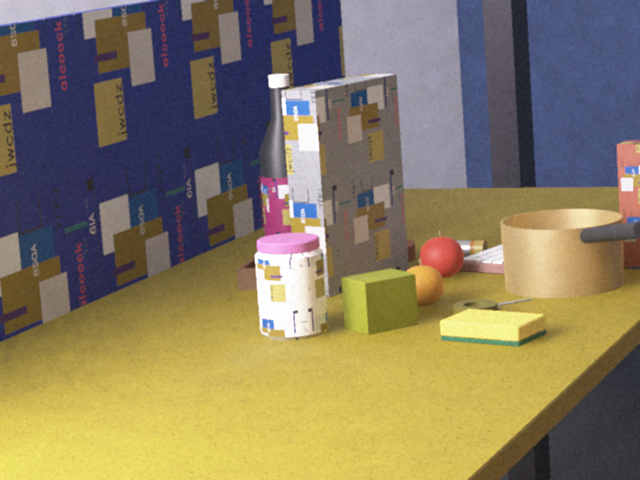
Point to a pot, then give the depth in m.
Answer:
[565,252], 2.703 m

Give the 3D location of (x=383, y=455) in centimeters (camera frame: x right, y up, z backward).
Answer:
(6.4, -21.9, -202.2)

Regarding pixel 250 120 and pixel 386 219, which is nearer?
pixel 386 219

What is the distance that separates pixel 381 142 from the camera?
9.564 ft

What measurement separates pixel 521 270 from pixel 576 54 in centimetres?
353.3

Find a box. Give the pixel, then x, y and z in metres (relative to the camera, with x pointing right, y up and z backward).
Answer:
(380, 301), at (0.078, -0.080, -2.576)

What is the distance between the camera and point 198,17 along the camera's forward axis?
323.3 centimetres

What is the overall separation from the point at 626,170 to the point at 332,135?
42.6cm

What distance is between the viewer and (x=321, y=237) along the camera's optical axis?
281.5 cm

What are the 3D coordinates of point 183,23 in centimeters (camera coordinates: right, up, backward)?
(-21.8, 34.6, -318.4)

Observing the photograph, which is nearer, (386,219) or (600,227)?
(600,227)

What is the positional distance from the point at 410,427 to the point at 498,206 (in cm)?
143.6

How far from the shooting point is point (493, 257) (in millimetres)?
2951

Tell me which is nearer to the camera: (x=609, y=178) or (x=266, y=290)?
(x=266, y=290)

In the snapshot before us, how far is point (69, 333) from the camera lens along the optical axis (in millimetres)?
2709

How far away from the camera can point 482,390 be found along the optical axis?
225.2 centimetres

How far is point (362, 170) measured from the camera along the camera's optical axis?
113.35 inches

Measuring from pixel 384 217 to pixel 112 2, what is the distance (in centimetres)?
294.5

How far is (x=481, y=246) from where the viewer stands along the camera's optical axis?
3.036 meters
